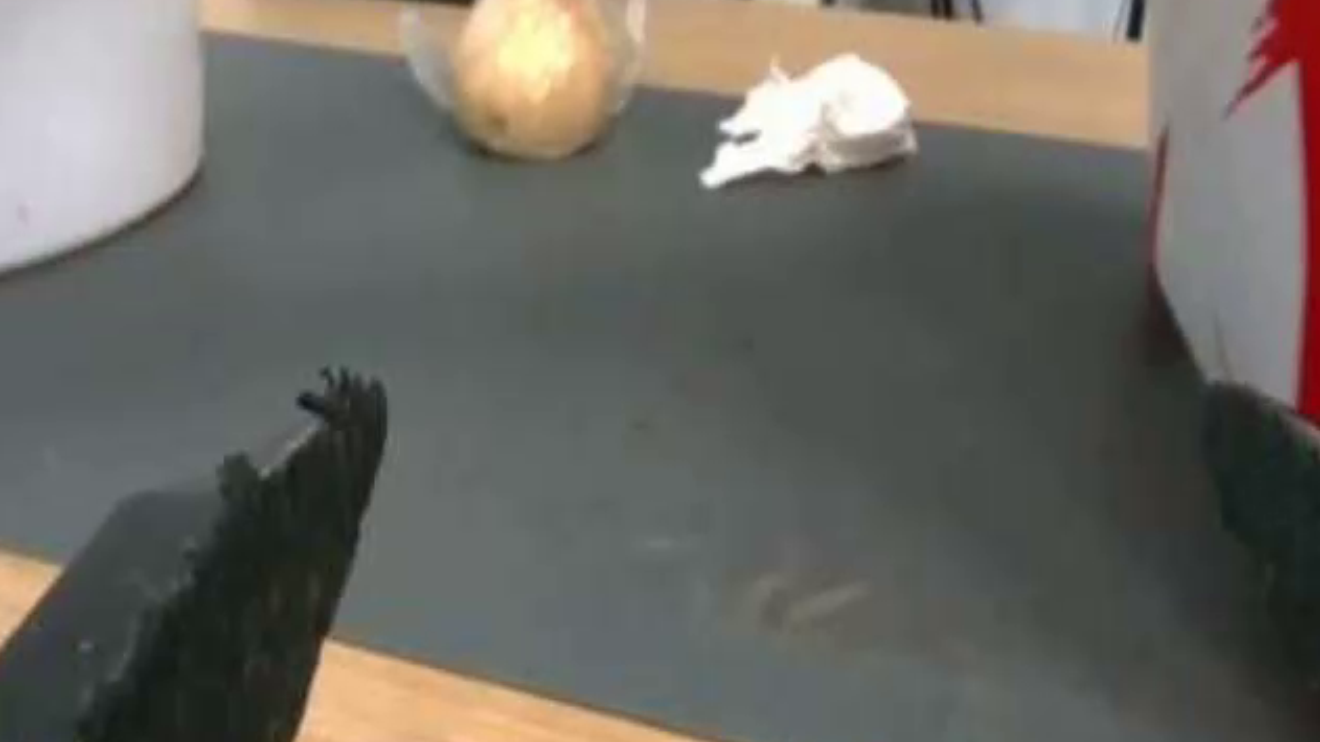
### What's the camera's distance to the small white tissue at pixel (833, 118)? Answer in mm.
484mm

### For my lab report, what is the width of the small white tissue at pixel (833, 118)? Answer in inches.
1.7in

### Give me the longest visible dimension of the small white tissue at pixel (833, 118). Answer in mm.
90mm

